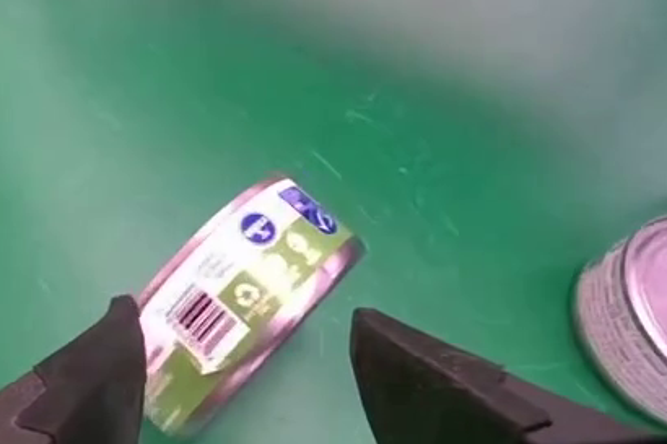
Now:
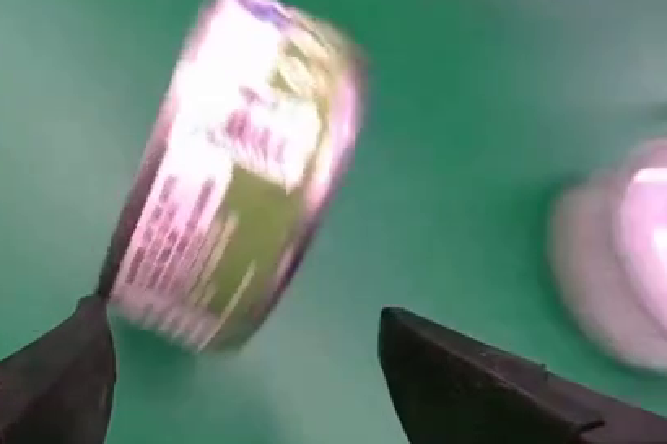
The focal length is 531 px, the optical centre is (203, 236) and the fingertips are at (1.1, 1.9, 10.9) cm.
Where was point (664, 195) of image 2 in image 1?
[663, 268]
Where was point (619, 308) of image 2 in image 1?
[637, 364]
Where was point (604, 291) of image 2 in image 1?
[622, 350]
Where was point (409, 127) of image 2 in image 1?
[439, 229]
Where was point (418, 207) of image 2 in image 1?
[454, 291]
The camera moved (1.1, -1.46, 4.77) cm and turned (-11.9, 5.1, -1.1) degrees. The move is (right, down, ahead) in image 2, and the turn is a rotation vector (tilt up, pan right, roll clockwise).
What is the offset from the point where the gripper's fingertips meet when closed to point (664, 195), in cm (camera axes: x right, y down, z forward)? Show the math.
Match in image 1: (663, 268)
Lens distortion: small
With the camera's turn undone = (663, 268) rotated by (11.9, -5.1, 1.1) degrees = (589, 167)
Parallax in x = 589 − 664 = -75 px
Pixels from centre = 589 − 203 = 386 px
Depth = (focal length × move right − pixels from centre × move ahead) / parallax = (531 × 1.1 − 386 × 4.77) / (-75) = (584.1 − 1841.22) / (-75) = -1257.12 / (-75) = 16.8 cm
Right of the camera ≈ 14.8 cm
Down from the camera ≈ -1.3 cm
Offset = (right, down, depth) − fingertips = (14.8, -1.3, 16.8) − (1.1, 1.9, 10.9) = (13.7, -3.2, 5.9) cm
Is that point where the fingertips would close? no
